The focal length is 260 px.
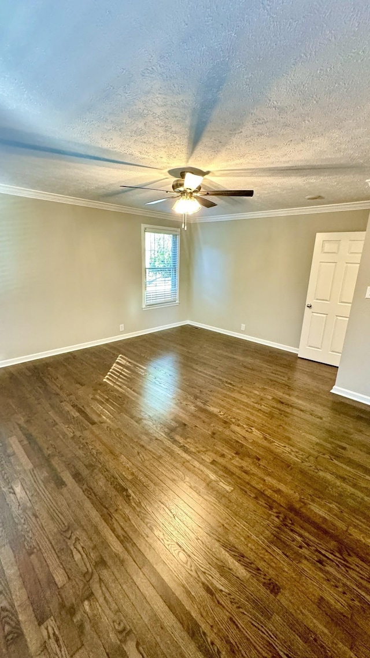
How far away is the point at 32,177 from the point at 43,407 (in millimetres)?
2580

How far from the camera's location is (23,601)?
1249 mm

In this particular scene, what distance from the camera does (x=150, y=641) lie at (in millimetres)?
1126

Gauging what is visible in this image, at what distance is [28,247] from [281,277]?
4.02m

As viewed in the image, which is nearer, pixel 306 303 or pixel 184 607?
pixel 184 607

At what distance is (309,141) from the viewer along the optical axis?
1.85 m

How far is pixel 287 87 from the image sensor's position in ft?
4.27

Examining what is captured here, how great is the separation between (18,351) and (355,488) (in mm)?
4281

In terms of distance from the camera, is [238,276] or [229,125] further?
[238,276]

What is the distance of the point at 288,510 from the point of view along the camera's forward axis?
176 cm

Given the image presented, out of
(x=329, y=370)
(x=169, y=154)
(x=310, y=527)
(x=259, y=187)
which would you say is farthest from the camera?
(x=329, y=370)

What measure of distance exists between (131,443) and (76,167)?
2.68 meters

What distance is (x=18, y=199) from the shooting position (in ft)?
11.5

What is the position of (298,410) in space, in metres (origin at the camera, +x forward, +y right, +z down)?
(2.92, 1.27, 0.91)

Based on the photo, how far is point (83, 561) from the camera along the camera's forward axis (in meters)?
1.42

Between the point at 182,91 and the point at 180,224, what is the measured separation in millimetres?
4409

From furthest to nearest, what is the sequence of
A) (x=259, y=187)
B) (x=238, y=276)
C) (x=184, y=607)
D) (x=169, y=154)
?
(x=238, y=276), (x=259, y=187), (x=169, y=154), (x=184, y=607)

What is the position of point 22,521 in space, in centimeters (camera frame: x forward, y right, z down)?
(163, -101, 120)

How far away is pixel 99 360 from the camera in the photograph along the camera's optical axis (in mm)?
4031

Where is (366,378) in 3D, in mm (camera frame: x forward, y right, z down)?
(3057, 2125, 580)

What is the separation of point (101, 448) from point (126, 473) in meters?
0.37

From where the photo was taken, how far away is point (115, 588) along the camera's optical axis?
51.4 inches

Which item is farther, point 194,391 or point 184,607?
point 194,391
